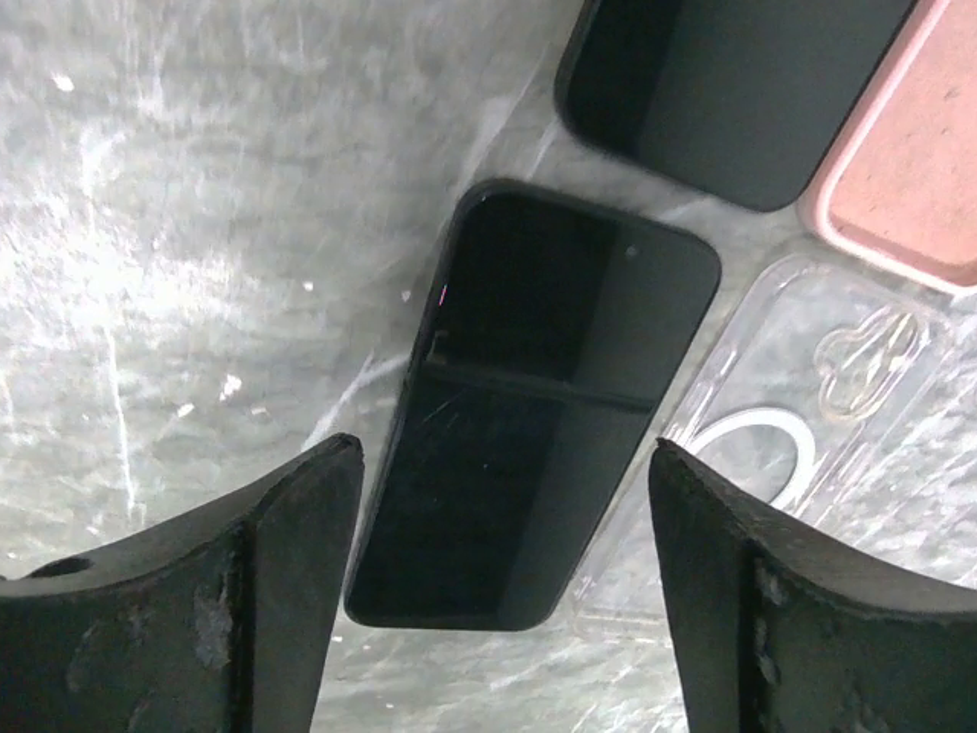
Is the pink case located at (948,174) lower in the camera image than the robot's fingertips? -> No
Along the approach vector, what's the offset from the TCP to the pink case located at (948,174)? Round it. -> Approx. 3in
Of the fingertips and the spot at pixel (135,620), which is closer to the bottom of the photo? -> The spot at pixel (135,620)
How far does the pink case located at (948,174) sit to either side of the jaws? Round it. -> 5in right
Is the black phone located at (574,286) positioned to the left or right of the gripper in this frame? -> Right
